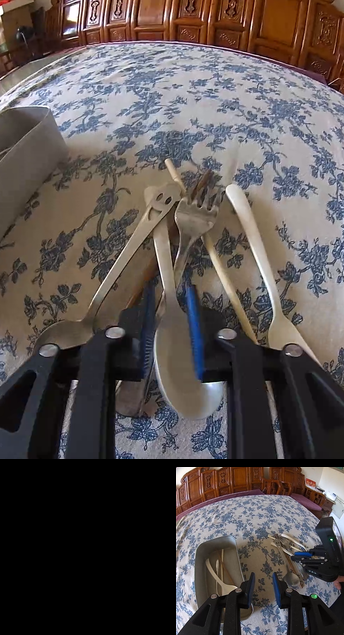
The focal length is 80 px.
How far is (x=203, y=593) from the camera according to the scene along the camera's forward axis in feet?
0.51

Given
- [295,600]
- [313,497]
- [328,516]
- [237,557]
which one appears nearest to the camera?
[295,600]

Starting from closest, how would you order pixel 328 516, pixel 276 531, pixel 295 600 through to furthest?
1. pixel 295 600
2. pixel 276 531
3. pixel 328 516

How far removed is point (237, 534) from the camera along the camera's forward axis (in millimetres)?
296

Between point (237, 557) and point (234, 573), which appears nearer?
point (234, 573)

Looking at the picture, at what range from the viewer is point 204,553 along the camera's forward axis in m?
0.21

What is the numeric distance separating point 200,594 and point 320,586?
1.108 feet

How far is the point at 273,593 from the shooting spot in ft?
0.61

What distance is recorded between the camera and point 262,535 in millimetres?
294

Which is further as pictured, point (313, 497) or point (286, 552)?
point (313, 497)

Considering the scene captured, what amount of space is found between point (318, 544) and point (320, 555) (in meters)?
0.15

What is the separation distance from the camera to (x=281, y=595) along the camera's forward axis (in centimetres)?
6.9

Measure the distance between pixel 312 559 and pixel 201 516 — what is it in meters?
0.58

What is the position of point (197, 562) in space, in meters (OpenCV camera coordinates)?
(-0.170, 0.029, 0.177)

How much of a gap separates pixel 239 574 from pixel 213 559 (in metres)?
0.10

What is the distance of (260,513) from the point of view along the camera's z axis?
386 millimetres

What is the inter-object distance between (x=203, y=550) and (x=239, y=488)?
1.18 metres

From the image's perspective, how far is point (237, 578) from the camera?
0.20 metres

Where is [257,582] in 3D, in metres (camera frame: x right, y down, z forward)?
(-0.009, 0.081, 0.202)

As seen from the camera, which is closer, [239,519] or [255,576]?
[255,576]

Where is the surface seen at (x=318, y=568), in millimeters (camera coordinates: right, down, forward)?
(115, 33, 130)

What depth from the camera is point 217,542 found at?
0.729 feet

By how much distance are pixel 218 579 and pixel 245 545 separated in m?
0.14
